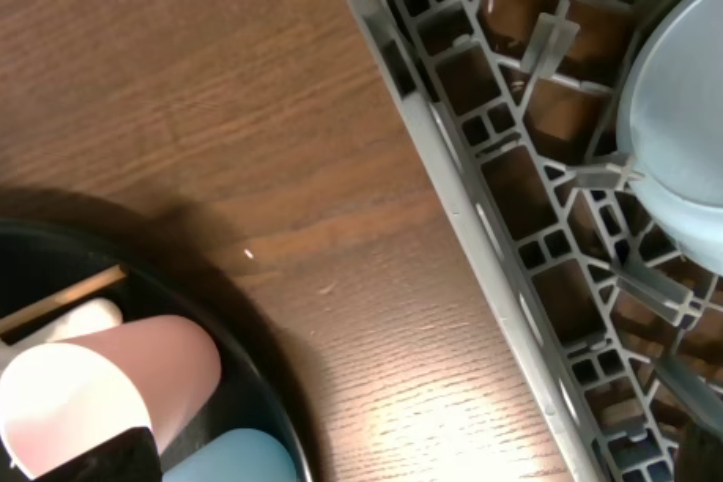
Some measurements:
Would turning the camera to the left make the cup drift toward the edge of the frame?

no

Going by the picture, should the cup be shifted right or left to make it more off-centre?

left

